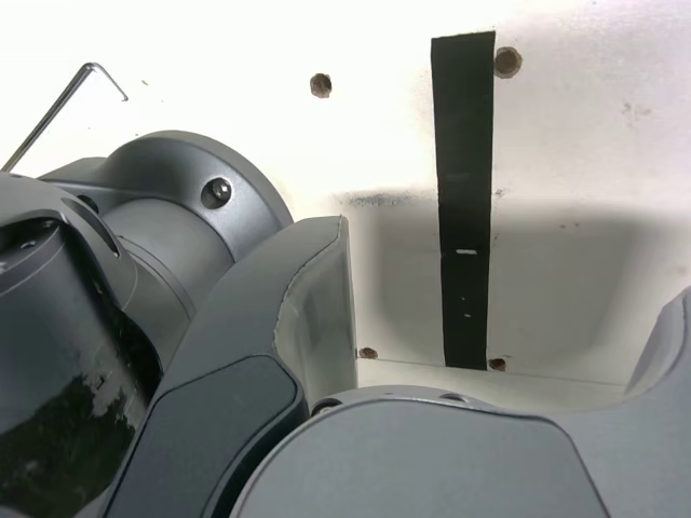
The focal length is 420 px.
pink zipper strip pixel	not in this picture
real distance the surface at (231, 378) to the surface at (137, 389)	8.1cm
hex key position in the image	(54, 108)
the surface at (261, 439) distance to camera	6.2cm
